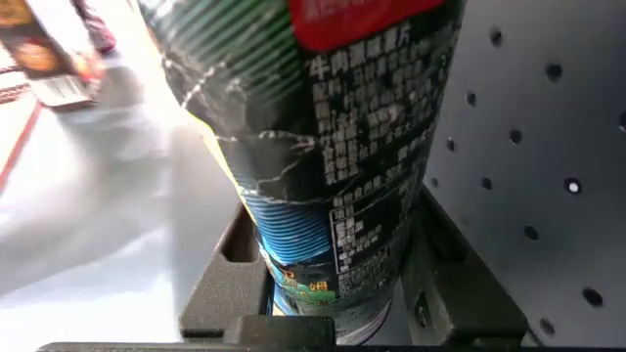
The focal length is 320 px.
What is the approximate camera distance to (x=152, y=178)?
0.276m

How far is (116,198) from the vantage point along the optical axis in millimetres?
263

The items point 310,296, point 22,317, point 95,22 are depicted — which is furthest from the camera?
point 95,22

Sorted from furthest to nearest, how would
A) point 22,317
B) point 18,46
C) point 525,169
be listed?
point 18,46
point 22,317
point 525,169

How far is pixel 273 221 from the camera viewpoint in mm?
64

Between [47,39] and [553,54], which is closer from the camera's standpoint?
[553,54]

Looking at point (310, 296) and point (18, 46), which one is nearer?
point (310, 296)

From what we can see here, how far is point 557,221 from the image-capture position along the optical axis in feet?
0.340

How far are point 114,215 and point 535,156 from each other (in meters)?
0.275

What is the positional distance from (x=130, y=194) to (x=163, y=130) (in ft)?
0.248

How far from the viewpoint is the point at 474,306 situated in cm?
7.1

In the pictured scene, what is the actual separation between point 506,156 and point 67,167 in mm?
338

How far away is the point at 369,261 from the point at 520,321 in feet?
0.111

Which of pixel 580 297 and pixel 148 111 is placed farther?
pixel 148 111

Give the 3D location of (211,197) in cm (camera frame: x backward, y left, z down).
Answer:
(-25.9, 8.1, 1.8)

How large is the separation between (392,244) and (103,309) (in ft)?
0.670

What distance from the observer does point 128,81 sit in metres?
0.373

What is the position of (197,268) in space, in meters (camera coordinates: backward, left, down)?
(-0.218, 0.078, 0.064)

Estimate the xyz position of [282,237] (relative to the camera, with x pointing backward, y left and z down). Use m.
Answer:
(-0.067, 0.006, 0.013)

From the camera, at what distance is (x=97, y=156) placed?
296mm

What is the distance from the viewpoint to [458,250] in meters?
0.085

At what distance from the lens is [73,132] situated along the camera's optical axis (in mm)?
316

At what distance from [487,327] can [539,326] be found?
7.9 centimetres
